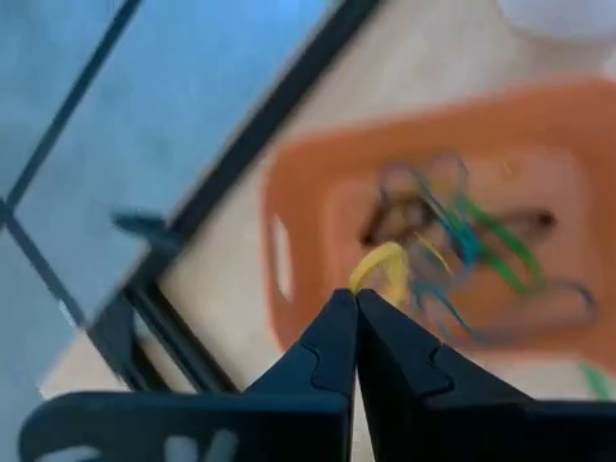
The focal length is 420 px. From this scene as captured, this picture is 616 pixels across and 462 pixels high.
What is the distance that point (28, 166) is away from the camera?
1606mm

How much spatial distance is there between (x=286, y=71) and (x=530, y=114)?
0.177 m

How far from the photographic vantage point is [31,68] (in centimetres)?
161.9

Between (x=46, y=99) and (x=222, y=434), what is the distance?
191.6cm

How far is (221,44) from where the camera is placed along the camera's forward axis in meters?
1.284

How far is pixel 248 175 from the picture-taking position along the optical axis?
348mm

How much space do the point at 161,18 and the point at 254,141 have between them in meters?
1.303

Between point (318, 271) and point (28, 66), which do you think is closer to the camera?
point (318, 271)

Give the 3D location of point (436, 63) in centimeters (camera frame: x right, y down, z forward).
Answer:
(9.2, -11.9, 29.7)

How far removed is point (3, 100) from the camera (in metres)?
1.679

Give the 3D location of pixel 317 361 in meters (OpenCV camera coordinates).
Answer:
(0.002, 0.021, 0.066)

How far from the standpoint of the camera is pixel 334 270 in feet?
1.019

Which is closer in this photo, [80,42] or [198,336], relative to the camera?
[198,336]

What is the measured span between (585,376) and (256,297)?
0.770 feet

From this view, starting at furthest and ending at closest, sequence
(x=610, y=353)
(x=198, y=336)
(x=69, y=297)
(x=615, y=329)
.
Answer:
(x=69, y=297) > (x=198, y=336) > (x=615, y=329) > (x=610, y=353)

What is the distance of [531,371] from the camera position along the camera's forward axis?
268mm

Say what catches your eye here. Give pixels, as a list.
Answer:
- yellow band (383, 265)

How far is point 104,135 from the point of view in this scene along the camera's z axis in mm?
1459
